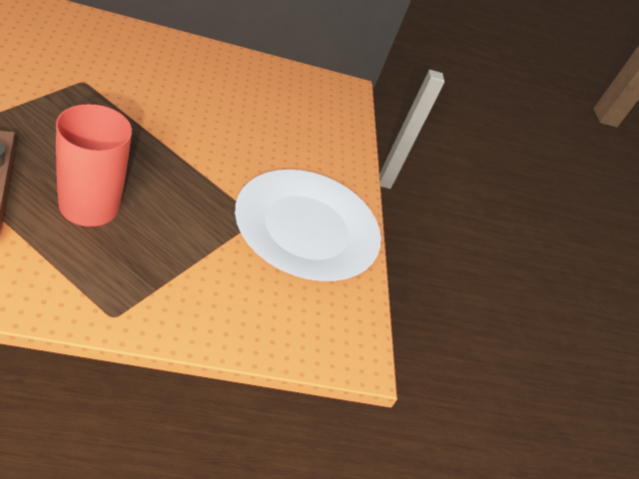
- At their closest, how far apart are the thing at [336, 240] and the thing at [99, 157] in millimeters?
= 181
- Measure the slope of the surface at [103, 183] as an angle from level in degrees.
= 89
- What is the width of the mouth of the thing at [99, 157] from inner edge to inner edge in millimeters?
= 97
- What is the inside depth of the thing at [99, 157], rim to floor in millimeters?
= 151
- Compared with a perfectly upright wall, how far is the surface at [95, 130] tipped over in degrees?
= 1
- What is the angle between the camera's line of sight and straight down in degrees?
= 46
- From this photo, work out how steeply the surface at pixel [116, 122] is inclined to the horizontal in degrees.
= 90
